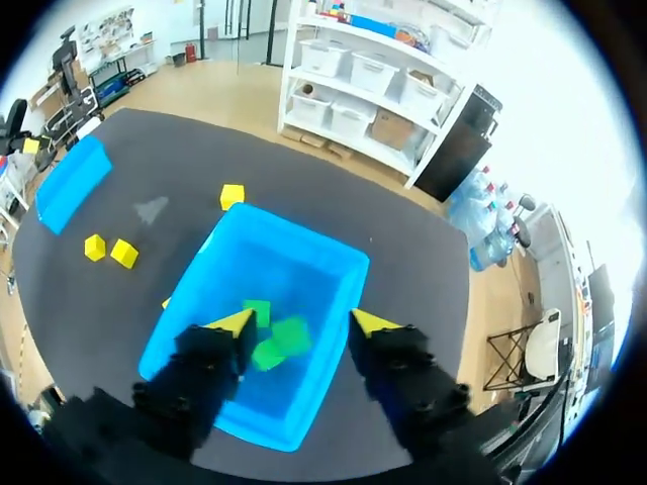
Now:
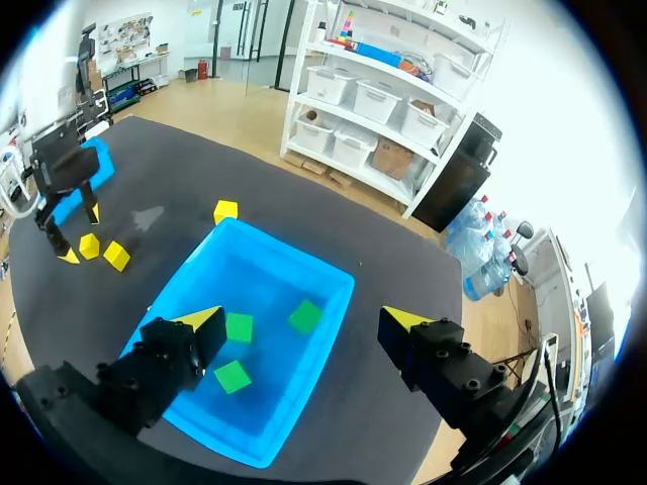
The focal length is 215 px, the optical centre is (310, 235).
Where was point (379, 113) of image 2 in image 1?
[377, 84]
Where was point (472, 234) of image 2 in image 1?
[475, 205]
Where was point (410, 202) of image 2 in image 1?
[412, 172]
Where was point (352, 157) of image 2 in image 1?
[351, 128]
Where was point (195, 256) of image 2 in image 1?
[208, 245]
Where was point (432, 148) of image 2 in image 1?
[432, 118]
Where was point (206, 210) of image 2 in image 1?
[212, 196]
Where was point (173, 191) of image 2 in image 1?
[175, 180]
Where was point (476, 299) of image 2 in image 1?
[480, 270]
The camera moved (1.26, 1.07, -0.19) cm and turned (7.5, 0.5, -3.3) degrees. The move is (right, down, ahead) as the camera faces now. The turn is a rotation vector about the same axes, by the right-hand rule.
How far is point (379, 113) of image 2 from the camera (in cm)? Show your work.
Same point in image 1: (377, 84)
Lens distortion: too large to triangulate
Depth by eye ≈ 112.7 cm
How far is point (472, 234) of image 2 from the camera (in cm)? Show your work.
Same point in image 1: (475, 205)
Lens distortion: too large to triangulate
Depth by eye ≈ 104.5 cm
